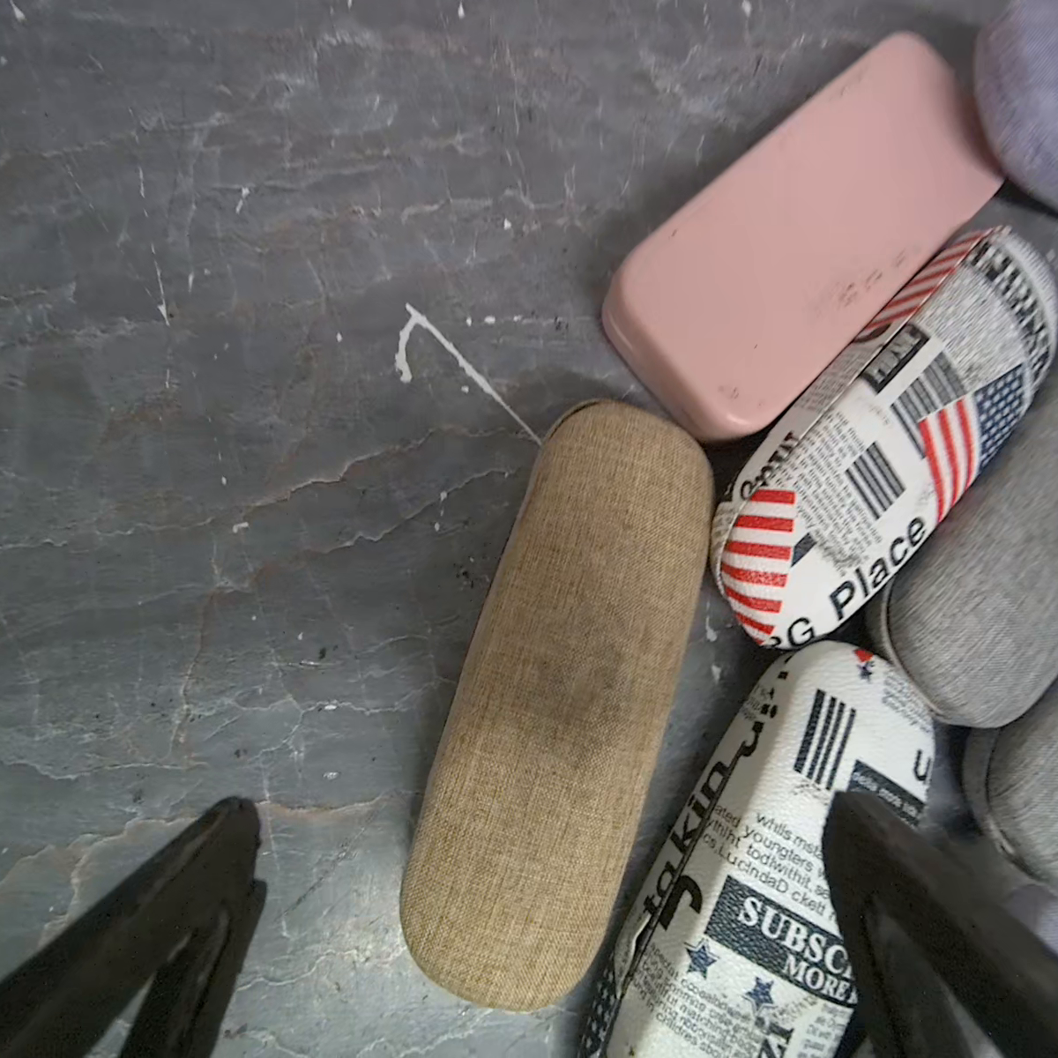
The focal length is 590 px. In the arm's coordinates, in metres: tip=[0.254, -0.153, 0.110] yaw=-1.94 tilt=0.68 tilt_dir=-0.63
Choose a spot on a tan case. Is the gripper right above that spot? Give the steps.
Tan case: at (562, 716)
Going straight down, the gripper lands at: (495, 753)
Gap right in the image ≈ 0.018 m
Gap up in the image ≈ 0.008 m
Image right, in the arm's axes = (cos(yaw), sin(yaw)) = (cos(-1.94), sin(-1.94)) = (-0.361, -0.933)
Image up, in the arm's axes = (-sin(yaw), cos(yaw)) = (0.933, -0.361)
Move = gap right × image right + gap up × image up = 0.018 × (-0.361, -0.933) + 0.008 × (0.933, -0.361) = (0.001, -0.020) m
New position = tip + move = (0.254, -0.153) + (0.001, -0.020) = (0.255, -0.173) m
Length of the move = √(0.001² + (-0.020)²) = 0.02002 m
Lined up (within 0.02 m)? 0.02002 ≥ 0.02, so no
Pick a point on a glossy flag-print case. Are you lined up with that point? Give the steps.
Glossy flag-print case: at (884, 438)
Going straight down, the gripper lands at: (495, 753)
Gap right in the image ≈ 0.120 m
Gap up in the image ≈ 0.085 m
Image right, in the arm's axes = (cos(yaw), sin(yaw)) = (cos(-1.94), sin(-1.94)) = (-0.361, -0.933)
Image up, in the arm's axes = (-sin(yaw), cos(yaw)) = (0.933, -0.361)
Move = gap right × image right + gap up × image up = 0.120 × (-0.361, -0.933) + 0.085 × (0.933, -0.361) = (0.036, -0.143) m
New position = tip + move = (0.254, -0.153) + (0.036, -0.143) = (0.290, -0.296) m
Length of the move = √(0.036² + (-0.143)²) = 0.147 m
Lined up (within 0.02 m)? 0.147 ≥ 0.02, so no
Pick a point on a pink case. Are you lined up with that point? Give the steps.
Pink case: at (800, 240)
Going straight down, the gripper lands at: (495, 753)
Gap right in the image ≈ 0.102 m
Gap up in the image ≈ 0.151 m
Image right, in the arm's axes = (cos(yaw), sin(yaw)) = (cos(-1.94), sin(-1.94)) = (-0.361, -0.933)
Image up, in the arm's axes = (-sin(yaw), cos(yaw)) = (0.933, -0.361)
Move = gap right × image right + gap up × image up = 0.102 × (-0.361, -0.933) + 0.151 × (0.933, -0.361) = (0.104, -0.150) m
New position = tip + move = (0.254, -0.153) + (0.104, -0.150) = (0.358, -0.303) m
Length of the move = √(0.104² + (-0.150)²) = 0.183 m
Lined up (within 0.02 m)? 0.183 ≥ 0.02, so no
